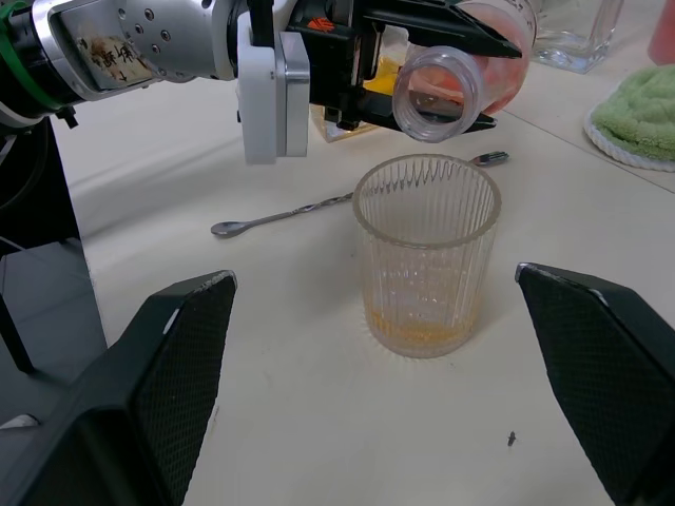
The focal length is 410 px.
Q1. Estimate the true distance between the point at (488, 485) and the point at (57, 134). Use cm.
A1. It comes to 52.3 cm.

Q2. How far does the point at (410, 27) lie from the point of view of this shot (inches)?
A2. I'd say 7.8 in.

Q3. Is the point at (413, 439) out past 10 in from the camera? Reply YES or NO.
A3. NO

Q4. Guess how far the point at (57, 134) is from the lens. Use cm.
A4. It's about 45.7 cm away.

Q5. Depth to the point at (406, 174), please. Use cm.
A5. The depth is 22.0 cm.

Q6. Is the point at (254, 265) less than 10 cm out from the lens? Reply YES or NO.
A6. NO

